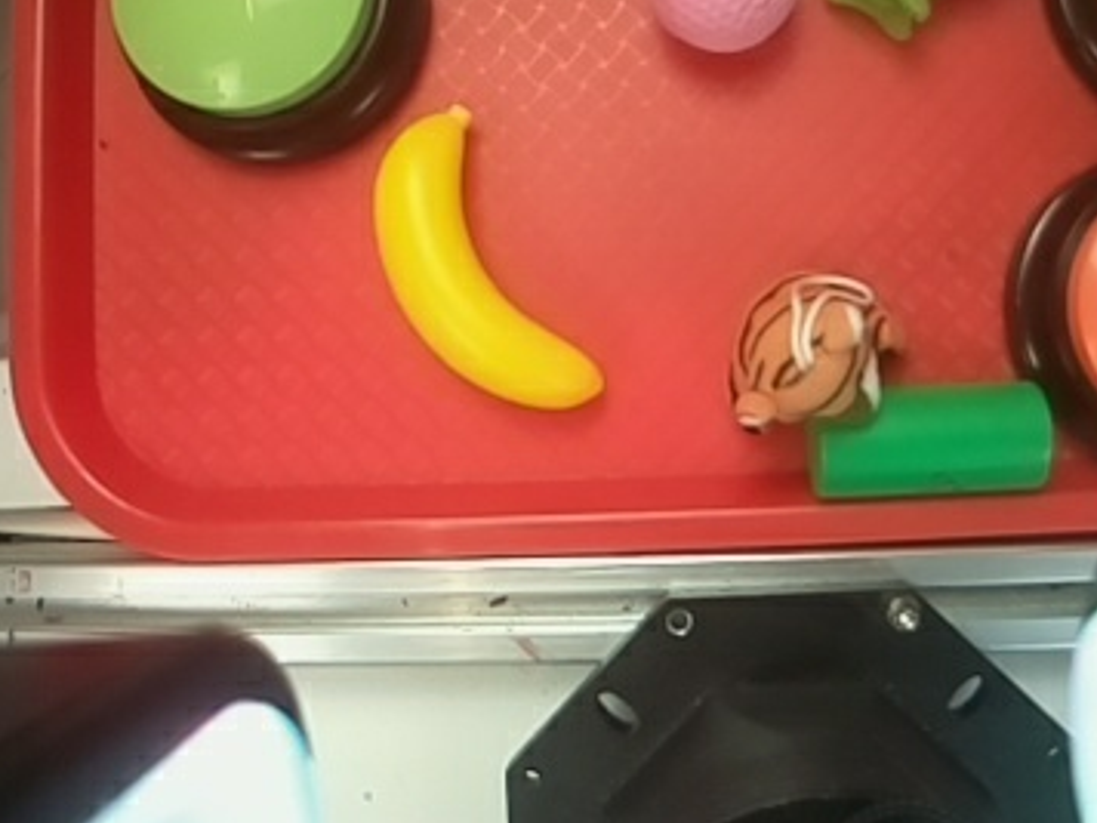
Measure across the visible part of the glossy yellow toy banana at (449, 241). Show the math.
Real span: about 8.3 cm
Edges: (397, 137), (535, 409)
Apparent span = sqrt((535 - 397)^2 + (409 - 137)^2) = 305 px
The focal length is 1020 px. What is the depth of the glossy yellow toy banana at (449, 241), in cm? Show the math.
Depth = focal length * real span / apparent span = 1020 * 8.3 / 305 = 27.8 cm
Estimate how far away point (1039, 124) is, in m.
0.298
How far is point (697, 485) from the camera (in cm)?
28.9
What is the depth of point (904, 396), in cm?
27.1
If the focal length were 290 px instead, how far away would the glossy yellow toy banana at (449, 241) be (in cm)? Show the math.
Depth = focal length * real span / apparent span = 290 * 8.3 / 305 = 7.9 cm
